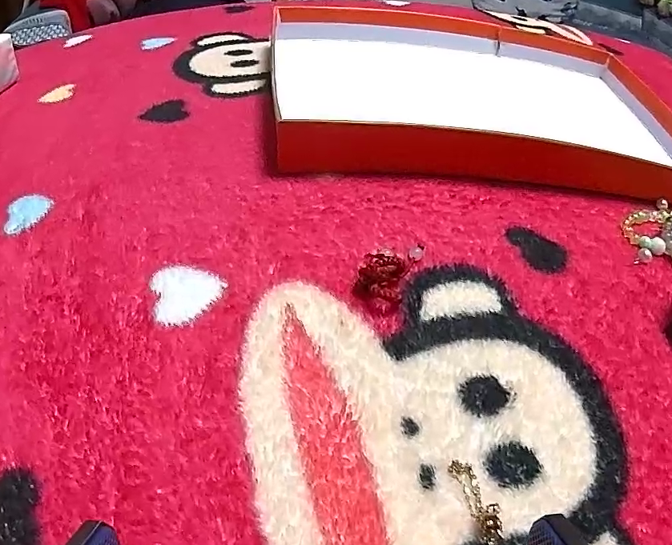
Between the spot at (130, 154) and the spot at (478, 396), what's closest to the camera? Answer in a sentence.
Checking the spot at (130, 154) against the spot at (478, 396), the one with less depth is the spot at (478, 396).

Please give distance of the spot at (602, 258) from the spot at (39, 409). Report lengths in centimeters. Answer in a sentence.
Measured point to point, the spot at (602, 258) and the spot at (39, 409) are 25.9cm apart.

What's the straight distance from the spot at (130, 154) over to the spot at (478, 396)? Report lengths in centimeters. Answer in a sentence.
The distance separating the spot at (130, 154) and the spot at (478, 396) is roughly 22.1cm.

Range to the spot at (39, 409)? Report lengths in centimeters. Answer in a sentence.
Seen from the camera, the spot at (39, 409) lies at a depth of 14.9cm.

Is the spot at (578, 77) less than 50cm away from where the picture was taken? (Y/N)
Y

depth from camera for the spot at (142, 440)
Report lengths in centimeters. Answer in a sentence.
The estimated depth of the spot at (142, 440) from the camera is 14.4cm.

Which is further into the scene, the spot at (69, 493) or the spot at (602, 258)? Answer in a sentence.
Of the spot at (69, 493) and the spot at (602, 258), the camera is farther from the spot at (602, 258).

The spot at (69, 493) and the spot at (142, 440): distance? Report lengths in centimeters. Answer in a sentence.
The 3D distance between the spot at (69, 493) and the spot at (142, 440) comes to 3.1cm.

